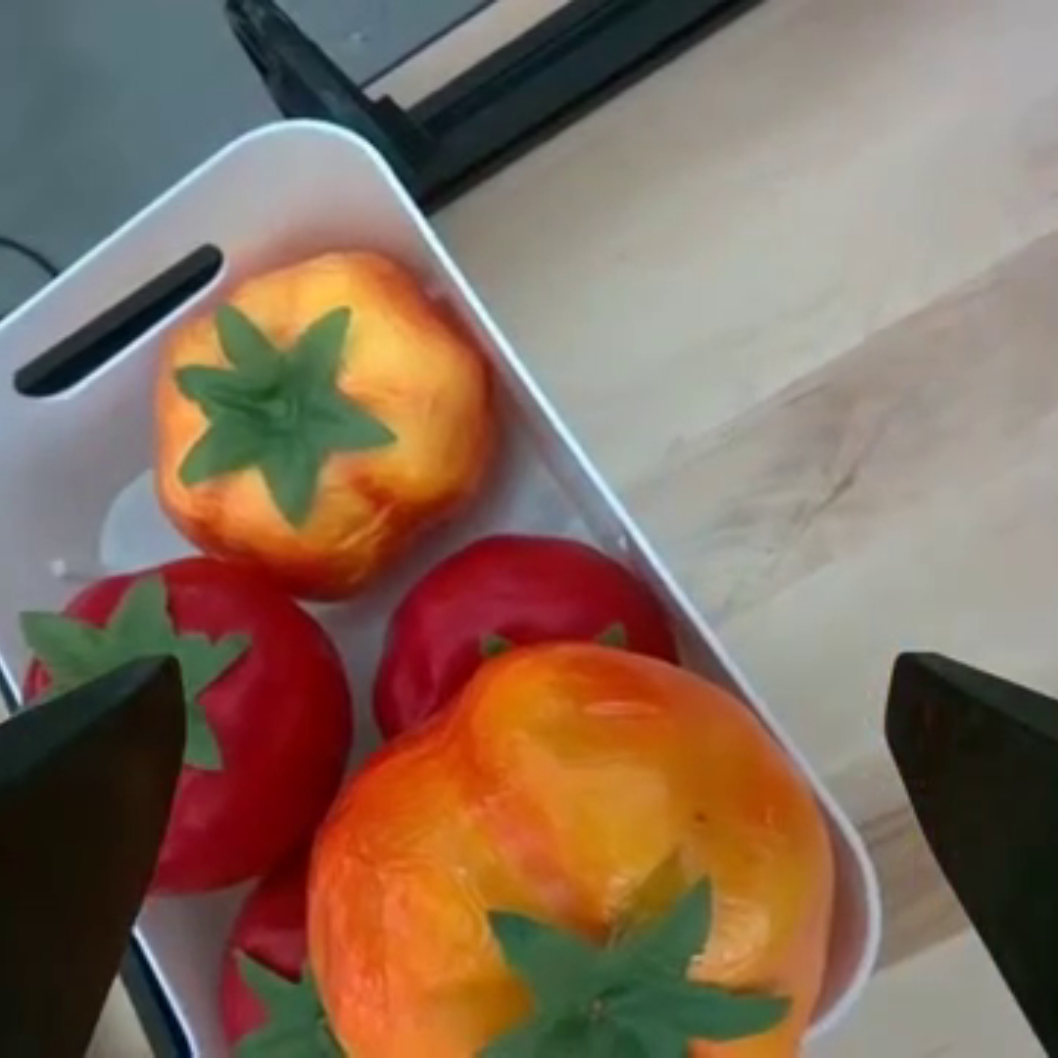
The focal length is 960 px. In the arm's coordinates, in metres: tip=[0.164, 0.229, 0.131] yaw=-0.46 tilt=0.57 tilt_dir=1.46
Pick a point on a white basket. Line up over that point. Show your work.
White basket: pixel (1, 495)
Going straight down, the gripper lands at: (562, 707)
Gap right in the image ≈ -0.142 m
Gap up in the image ≈ 0.052 m
Image right, in the arm's axes = (cos(yaw), sin(yaw)) = (cos(-0.46), sin(-0.46)) = (0.896, -0.444)
Image up, in the arm's axes = (-sin(yaw), cos(yaw)) = (0.444, 0.896)
Move = gap right × image right + gap up × image up = -0.142 × (0.896, -0.444) + 0.052 × (0.444, 0.896) = (-0.104, 0.110) m
Target = tip + move = (0.164, 0.229) + (-0.104, 0.110) = (0.060, 0.339) m
Distance to move = √((-0.104)² + 0.110²) = 0.151 m
Lined up before moving (within 0.02 m)? 0.151 ≥ 0.02, so no
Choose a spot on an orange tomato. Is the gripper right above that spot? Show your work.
Orange tomato: pixel (595, 777)
Going straight down, the gripper lands at: (562, 707)
Gap right in the image ≈ 0.005 m
Gap up in the image ≈ -0.010 m
Image right, in the arm's axes = (cos(yaw), sin(yaw)) = (cos(-0.46), sin(-0.46)) = (0.896, -0.444)
Image up, in the arm's axes = (-sin(yaw), cos(yaw)) = (0.444, 0.896)
Move = gap right × image right + gap up × image up = 0.005 × (0.896, -0.444) + (-0.010) × (0.444, 0.896) = (0.000, -0.011) m
Target = tip + move = (0.164, 0.229) + (0.000, -0.011) = (0.164, 0.218) m
Distance to move = √(0.000² + (-0.011)²) = 0.011 m
Lined up (within 0.02 m)? 0.011 < 0.02, so yes
